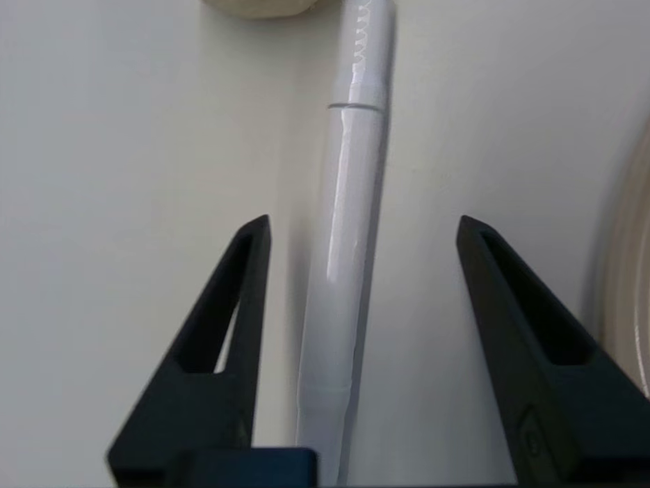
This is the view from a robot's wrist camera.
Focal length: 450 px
Looking through the camera, the surface at (482, 37) is about 5.2 inches away.
The black marker @ (346, 231) sits 5.4 inches from the camera.
As the crow flies, the black marker @ (346, 231) to the surface at (482, 37) is 2.7 inches.
The scene depth at the surface at (106, 403) is 7.3 inches.
Between the surface at (596, 67) and the surface at (416, 427), the object deeper in the scene is the surface at (416, 427).
The surface at (323, 231) lies at roughly 5.5 inches from the camera.
In the depth comparison of the surface at (348, 98) and the surface at (635, 204), the closer one is the surface at (635, 204).
